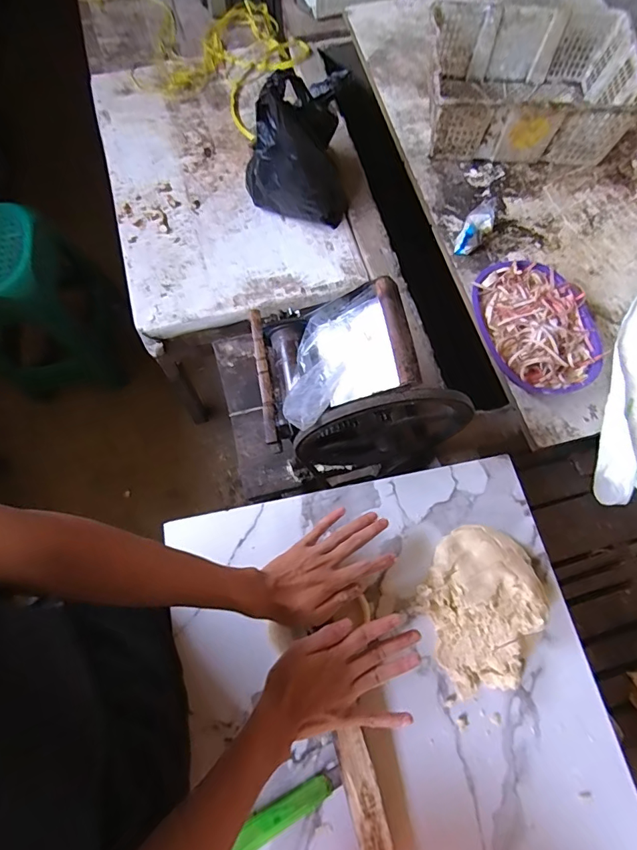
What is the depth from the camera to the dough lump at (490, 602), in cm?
56.0
